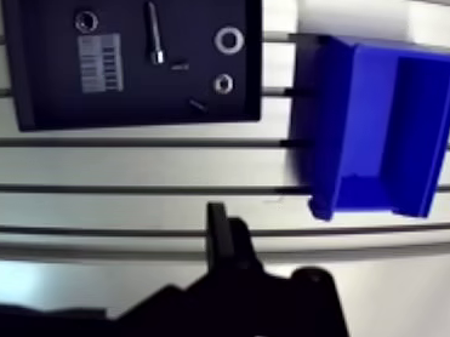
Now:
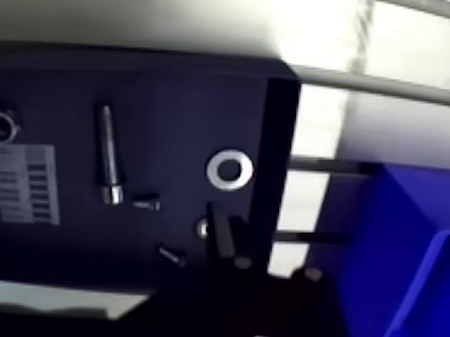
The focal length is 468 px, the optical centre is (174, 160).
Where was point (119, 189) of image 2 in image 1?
[162, 53]
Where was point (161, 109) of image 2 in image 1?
[184, 5]
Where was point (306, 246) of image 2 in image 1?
[290, 100]
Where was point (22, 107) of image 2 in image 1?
[98, 9]
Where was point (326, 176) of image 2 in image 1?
[294, 46]
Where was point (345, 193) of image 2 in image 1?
[308, 57]
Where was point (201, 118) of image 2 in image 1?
[208, 8]
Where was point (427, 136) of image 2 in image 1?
[358, 15]
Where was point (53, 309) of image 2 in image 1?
[117, 167]
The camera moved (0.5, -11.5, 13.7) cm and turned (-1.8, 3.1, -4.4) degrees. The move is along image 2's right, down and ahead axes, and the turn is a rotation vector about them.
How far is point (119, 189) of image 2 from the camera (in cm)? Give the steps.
Match in image 1: (162, 53)
Lens distortion: small
With the camera's turn undone = (162, 53) rotated by (1.8, -3.1, 4.4) degrees = (145, 36)
Disparity in y = 36 − 189 = -153 px
Pixels from centre = 36 − 160 = -124 px
Depth = (focal length × move down − pixels from centre × move ahead) ÷ disparity = (468 × (-11.5) − (-124) × 13.7) ÷ (-153) = (-5382 − (-1698.8)) ÷ (-153) = -3683.2 ÷ (-153) = 24.1 cm
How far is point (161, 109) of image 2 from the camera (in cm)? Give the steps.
Match in image 1: (184, 5)
Lens distortion: too large to triangulate
Estimated depth ≈ 22.9 cm
